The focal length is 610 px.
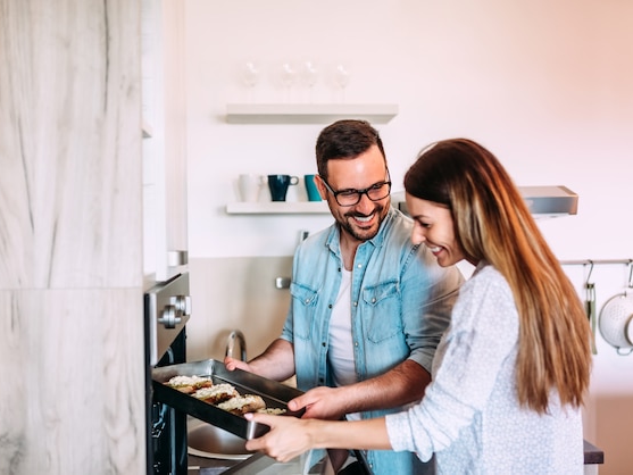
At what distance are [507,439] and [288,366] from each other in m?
0.78

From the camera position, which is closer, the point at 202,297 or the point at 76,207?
the point at 76,207

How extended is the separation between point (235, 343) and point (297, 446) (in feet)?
5.05

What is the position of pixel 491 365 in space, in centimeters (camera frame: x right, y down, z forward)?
(29, 21, 102)

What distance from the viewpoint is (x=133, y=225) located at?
3.03ft

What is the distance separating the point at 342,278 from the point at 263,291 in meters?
1.08

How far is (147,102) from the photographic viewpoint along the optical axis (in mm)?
1077

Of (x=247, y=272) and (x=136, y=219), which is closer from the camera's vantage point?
(x=136, y=219)

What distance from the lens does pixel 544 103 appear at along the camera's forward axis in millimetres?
2791

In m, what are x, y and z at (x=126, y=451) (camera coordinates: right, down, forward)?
(-0.29, 0.33, 0.93)

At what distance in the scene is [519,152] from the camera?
278 cm

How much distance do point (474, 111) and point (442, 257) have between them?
5.74 feet

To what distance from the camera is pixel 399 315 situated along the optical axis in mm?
1468

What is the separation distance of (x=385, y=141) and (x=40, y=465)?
6.77ft

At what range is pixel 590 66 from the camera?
111 inches

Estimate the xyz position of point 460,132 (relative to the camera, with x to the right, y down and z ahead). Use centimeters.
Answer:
(65, -47, 274)

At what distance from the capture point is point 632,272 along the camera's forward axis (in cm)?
285

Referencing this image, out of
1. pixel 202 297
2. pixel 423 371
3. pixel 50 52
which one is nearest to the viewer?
pixel 50 52

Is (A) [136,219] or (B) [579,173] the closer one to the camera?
(A) [136,219]

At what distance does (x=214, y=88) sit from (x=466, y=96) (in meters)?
1.12

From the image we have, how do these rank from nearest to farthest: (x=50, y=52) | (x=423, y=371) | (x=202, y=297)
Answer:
(x=50, y=52) → (x=423, y=371) → (x=202, y=297)

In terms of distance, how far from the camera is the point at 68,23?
0.92 meters

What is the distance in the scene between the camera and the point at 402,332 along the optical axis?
147 centimetres
